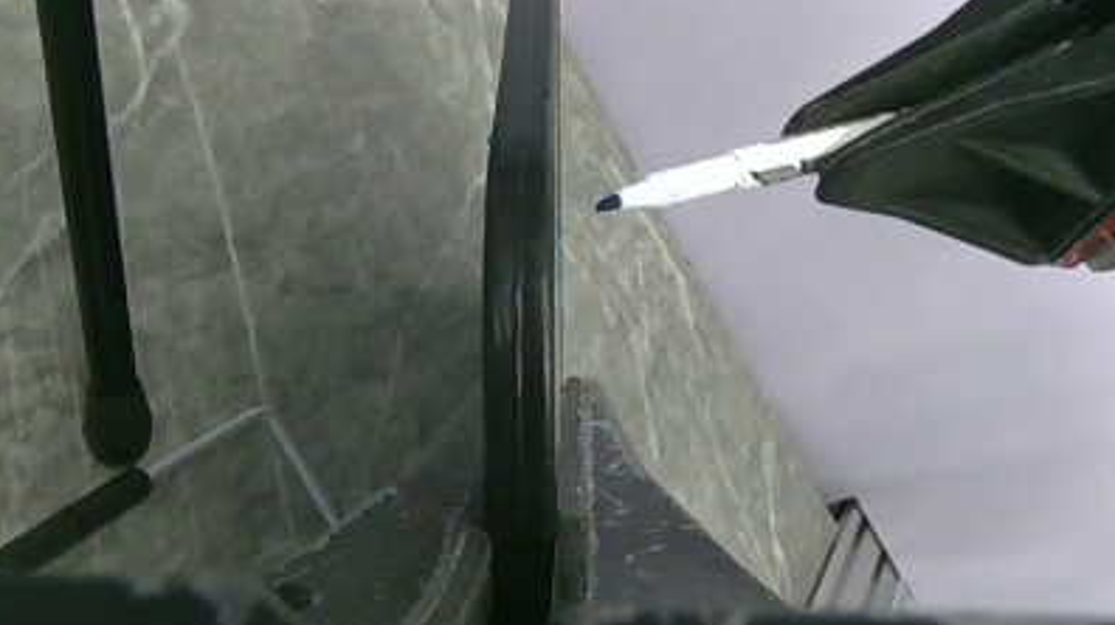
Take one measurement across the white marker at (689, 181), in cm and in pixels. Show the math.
True span: about 6.1 cm
Edges: (596, 204), (846, 144)
Span in the image = sqrt((846 - 596)^2 + (204 - 144)^2) = 257 px
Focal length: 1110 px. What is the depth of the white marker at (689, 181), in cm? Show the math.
Depth = focal length * true span / span in the image = 1110 * 6.1 / 257 = 26.3 cm
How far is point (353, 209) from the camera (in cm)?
49.3
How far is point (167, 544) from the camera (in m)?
0.340
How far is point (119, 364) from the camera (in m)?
0.318
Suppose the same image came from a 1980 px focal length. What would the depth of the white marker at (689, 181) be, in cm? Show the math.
Depth = focal length * true span / span in the image = 1980 * 6.1 / 257 = 47.0 cm
